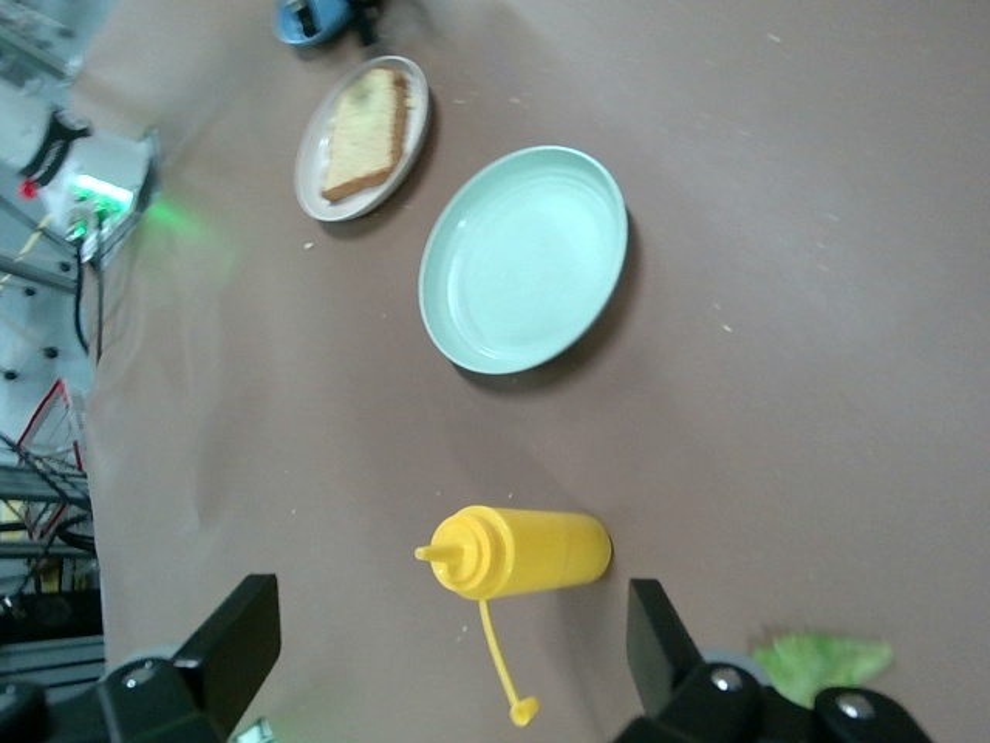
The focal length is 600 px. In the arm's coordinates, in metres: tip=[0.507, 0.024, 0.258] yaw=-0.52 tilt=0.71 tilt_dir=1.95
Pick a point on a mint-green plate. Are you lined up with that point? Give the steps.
Mint-green plate: at (523, 256)
Spot straight below the gripper: (712, 570)
Gap right in the image ≈ -0.130 m
Gap up in the image ≈ 0.259 m
Image right, in the arm's axes = (cos(yaw), sin(yaw)) = (cos(-0.52), sin(-0.52)) = (0.868, -0.497)
Image up, in the arm's axes = (-sin(yaw), cos(yaw)) = (0.497, 0.868)
Move = gap right × image right + gap up × image up = -0.130 × (0.868, -0.497) + 0.259 × (0.497, 0.868) = (0.016, 0.289) m
Goal = tip + move = (0.507, 0.024) + (0.016, 0.289) = (0.523, 0.313) m
Length of the move = √(0.016² + 0.289²) = 0.289 m
Lined up (within 0.02 m)? 0.289 ≥ 0.02, so no
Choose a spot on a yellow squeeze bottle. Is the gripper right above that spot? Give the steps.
Yellow squeeze bottle: at (486, 553)
Spot straight below the gripper: (712, 570)
Gap right in the image ≈ -0.071 m
Gap up in the image ≈ 0.012 m
Image right, in the arm's axes = (cos(yaw), sin(yaw)) = (cos(-0.52), sin(-0.52)) = (0.868, -0.497)
Image up, in the arm's axes = (-sin(yaw), cos(yaw)) = (0.497, 0.868)
Move = gap right × image right + gap up × image up = -0.071 × (0.868, -0.497) + 0.012 × (0.497, 0.868) = (-0.056, 0.046) m
Goal = tip + move = (0.507, 0.024) + (-0.056, 0.046) = (0.451, 0.070) m
Length of the move = √((-0.056)² + 0.046²) = 0.072 m
Lined up (within 0.02 m)? 0.072 ≥ 0.02, so no
